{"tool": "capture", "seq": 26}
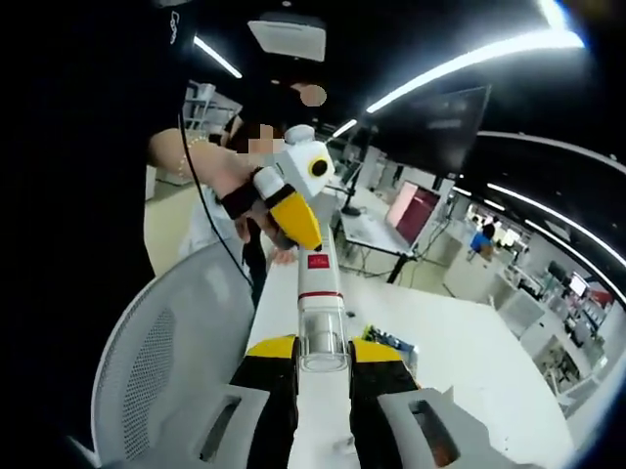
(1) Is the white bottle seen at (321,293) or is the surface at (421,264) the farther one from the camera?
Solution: the surface at (421,264)
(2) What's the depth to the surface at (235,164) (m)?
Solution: 0.23 meters
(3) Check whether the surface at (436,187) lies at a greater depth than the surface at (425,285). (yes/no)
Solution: no
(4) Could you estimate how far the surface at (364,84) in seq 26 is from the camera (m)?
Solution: 2.75 meters
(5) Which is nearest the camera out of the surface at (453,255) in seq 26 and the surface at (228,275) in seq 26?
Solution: the surface at (228,275) in seq 26
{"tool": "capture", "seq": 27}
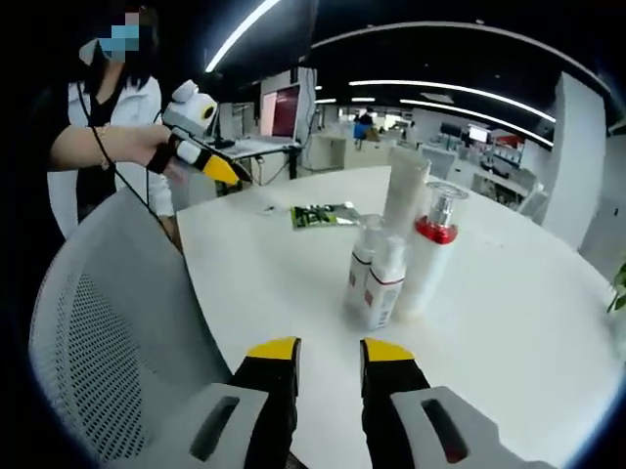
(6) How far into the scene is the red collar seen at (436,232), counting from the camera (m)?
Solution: 0.17 meters
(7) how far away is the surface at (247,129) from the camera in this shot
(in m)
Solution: 4.15 meters
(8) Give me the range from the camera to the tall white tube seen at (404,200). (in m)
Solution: 0.19 meters
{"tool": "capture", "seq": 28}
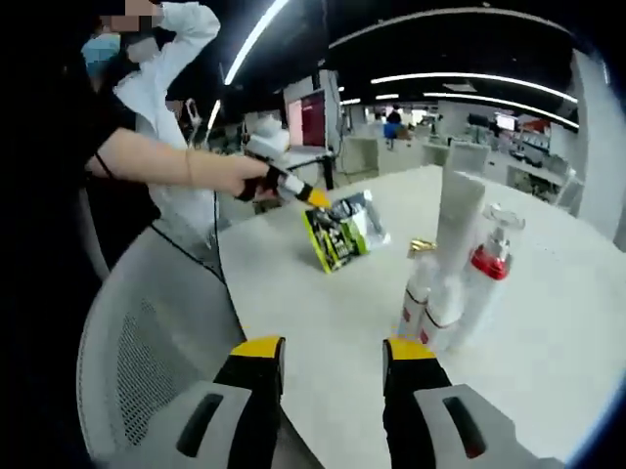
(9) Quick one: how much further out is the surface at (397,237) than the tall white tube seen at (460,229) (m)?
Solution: 0.27 meters
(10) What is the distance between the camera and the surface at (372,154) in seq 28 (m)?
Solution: 3.63 meters
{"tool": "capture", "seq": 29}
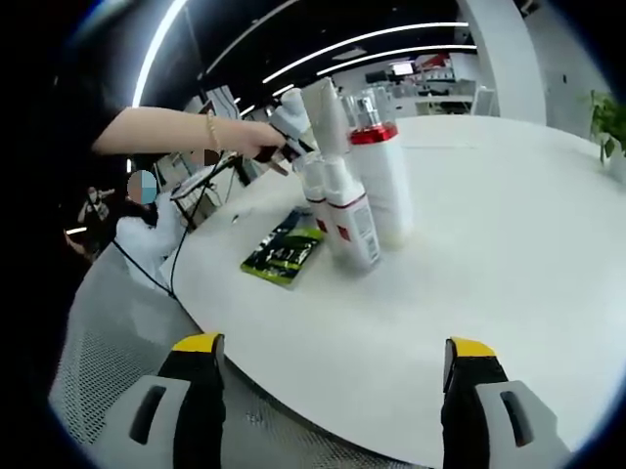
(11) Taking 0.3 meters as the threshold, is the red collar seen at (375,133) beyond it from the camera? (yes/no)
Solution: no
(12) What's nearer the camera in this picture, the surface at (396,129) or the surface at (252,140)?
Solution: the surface at (396,129)
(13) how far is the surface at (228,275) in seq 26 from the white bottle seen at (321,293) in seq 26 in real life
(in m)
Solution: 0.29 meters
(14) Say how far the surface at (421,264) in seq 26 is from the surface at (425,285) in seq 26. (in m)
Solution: 0.90 meters
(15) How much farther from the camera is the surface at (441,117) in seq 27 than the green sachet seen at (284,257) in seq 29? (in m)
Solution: 3.85 meters
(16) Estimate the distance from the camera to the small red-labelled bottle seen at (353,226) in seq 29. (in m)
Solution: 0.17 meters
